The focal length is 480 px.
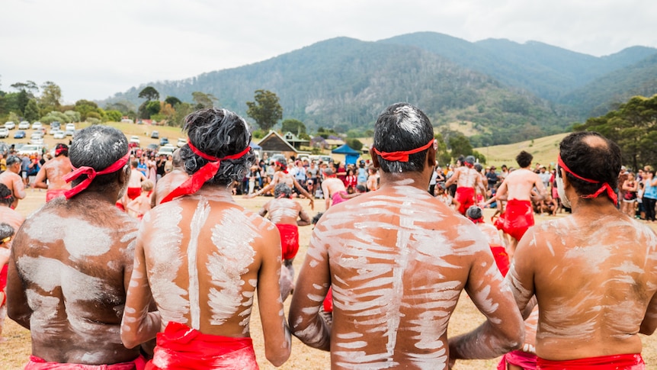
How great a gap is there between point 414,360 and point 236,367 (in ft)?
2.31

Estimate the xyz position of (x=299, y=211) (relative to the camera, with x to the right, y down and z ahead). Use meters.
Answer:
(-0.41, 0.38, 6.94)

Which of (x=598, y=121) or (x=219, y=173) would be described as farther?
(x=598, y=121)

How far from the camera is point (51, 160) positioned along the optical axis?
7.12 m

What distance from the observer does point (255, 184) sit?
23.8 m

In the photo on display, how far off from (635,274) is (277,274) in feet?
5.27

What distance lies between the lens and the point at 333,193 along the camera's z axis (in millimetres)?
10586

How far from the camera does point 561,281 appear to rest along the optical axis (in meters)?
2.21

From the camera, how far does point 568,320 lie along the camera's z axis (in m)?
2.21

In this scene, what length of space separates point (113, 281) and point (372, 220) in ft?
4.00

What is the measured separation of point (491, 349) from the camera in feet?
6.57

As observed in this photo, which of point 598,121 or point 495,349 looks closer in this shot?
point 495,349

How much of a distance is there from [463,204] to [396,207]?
10.2 m

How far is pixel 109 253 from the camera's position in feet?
7.16

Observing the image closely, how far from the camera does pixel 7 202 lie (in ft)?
18.5

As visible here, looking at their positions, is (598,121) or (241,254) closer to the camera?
(241,254)

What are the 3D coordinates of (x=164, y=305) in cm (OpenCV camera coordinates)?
(-68, 50, 199)

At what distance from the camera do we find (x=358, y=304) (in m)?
1.91

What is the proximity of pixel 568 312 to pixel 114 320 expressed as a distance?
6.86 feet

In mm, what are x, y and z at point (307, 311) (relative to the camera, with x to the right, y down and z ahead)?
(-87, 524, 2000)

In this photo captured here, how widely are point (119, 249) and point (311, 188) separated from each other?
68.8ft
